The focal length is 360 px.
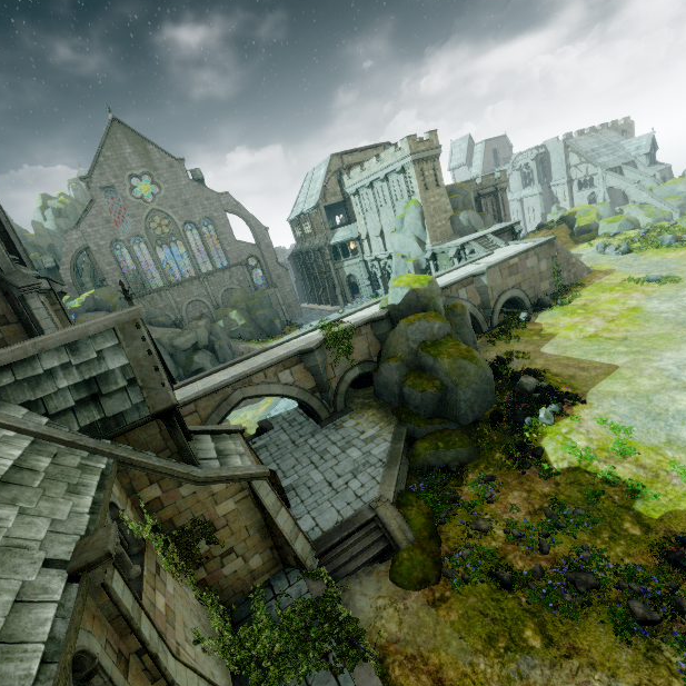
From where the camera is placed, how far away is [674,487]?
1216 cm

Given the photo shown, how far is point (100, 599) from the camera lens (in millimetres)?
6205

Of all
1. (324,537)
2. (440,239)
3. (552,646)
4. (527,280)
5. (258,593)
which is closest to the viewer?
(552,646)

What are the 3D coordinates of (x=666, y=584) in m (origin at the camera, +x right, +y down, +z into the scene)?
(9.05, 6.74, 9.99)

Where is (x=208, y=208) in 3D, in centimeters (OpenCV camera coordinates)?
(-1815, -1819, 4791)

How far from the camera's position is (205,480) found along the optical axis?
36.5 ft

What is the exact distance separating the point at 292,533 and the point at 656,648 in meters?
10.3

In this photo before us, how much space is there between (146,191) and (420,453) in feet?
189

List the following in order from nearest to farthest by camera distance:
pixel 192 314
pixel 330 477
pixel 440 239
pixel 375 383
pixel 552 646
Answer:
pixel 552 646, pixel 330 477, pixel 375 383, pixel 440 239, pixel 192 314

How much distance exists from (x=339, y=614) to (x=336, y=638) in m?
0.63

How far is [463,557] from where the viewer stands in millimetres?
12469

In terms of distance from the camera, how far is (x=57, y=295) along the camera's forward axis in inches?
729

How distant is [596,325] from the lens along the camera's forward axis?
23.2m

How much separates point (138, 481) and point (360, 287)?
142ft

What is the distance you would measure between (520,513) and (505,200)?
139 feet

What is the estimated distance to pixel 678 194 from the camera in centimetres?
5524

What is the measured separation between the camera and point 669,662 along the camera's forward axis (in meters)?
8.60

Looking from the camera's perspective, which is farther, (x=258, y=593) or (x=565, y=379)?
(x=565, y=379)

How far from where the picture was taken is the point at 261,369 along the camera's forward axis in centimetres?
1991

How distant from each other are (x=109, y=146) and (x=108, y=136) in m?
1.10

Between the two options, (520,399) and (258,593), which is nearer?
(258,593)

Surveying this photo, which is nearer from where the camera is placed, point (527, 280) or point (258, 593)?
point (258, 593)

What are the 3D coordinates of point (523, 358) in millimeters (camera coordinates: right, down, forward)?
(11040, 942, 21786)
